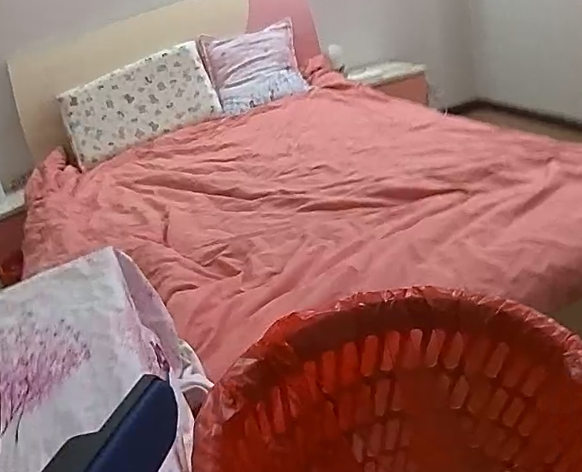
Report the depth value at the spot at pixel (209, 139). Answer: roughly 195.5 cm
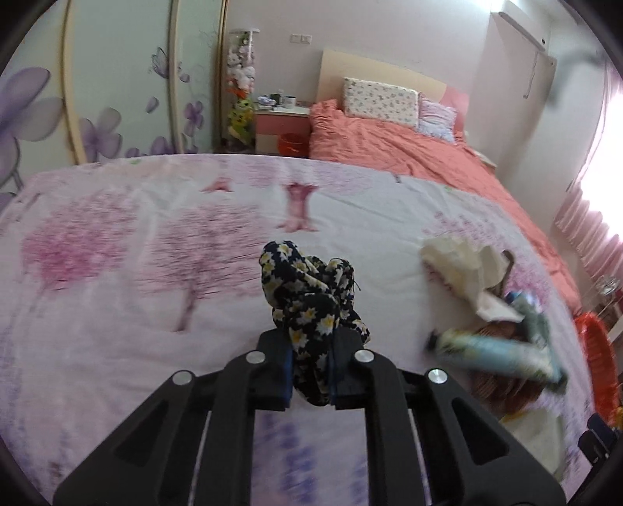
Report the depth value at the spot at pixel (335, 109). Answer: roughly 154.1 cm
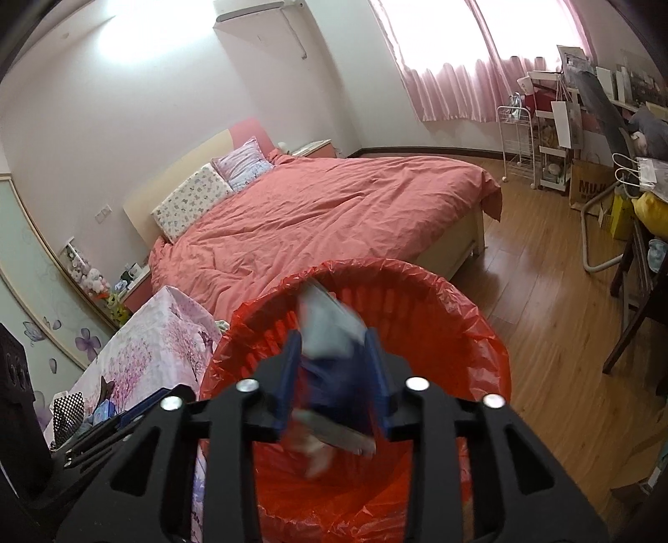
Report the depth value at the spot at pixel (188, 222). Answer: roughly 174.5 cm
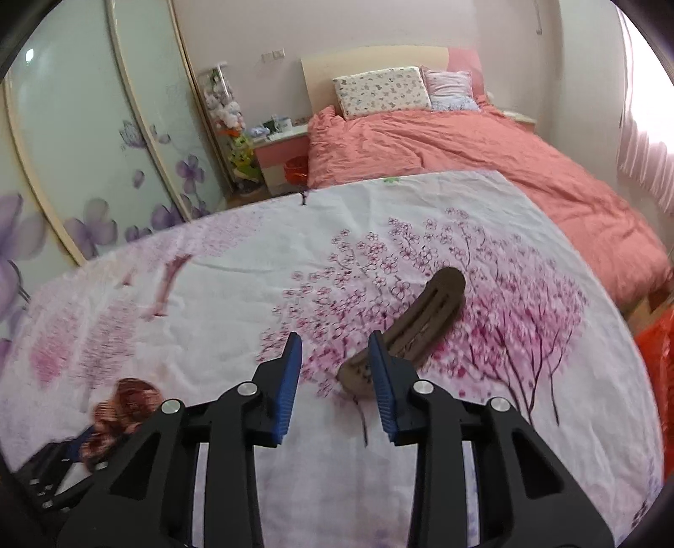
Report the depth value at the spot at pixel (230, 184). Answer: roughly 204.8 cm
